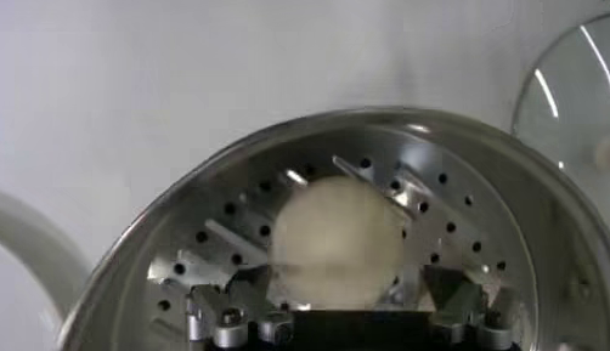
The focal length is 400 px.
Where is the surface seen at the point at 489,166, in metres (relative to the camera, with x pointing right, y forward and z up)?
(0.118, 0.247, 0.005)

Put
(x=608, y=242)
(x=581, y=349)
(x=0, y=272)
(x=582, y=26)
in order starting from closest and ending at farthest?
(x=608, y=242) → (x=581, y=349) → (x=0, y=272) → (x=582, y=26)

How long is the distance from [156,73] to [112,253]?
0.784 ft

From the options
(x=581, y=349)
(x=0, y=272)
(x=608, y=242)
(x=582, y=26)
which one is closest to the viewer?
(x=608, y=242)

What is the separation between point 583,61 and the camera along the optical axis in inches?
16.70

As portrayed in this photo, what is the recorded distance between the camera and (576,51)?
1.385 ft

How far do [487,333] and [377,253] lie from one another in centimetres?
8.6

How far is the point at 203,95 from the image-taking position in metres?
0.370

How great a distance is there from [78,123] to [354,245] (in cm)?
27.5

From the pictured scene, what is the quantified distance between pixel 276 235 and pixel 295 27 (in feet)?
0.742

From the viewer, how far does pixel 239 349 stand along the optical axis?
141 millimetres

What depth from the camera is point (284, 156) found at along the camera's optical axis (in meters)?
0.241

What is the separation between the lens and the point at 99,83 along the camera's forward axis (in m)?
0.356

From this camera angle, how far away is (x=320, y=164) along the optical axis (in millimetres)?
246

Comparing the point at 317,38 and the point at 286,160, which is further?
the point at 317,38

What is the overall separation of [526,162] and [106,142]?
13.08 inches

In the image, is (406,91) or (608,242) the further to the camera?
(406,91)

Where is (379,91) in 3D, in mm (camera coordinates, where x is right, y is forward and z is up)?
(75, 395, 84)

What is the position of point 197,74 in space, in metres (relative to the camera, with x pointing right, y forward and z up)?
(-0.097, 0.368, 0.091)

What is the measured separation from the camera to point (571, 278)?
238 millimetres

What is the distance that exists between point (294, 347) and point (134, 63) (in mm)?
307

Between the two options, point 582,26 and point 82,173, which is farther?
point 582,26

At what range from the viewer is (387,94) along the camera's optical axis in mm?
396
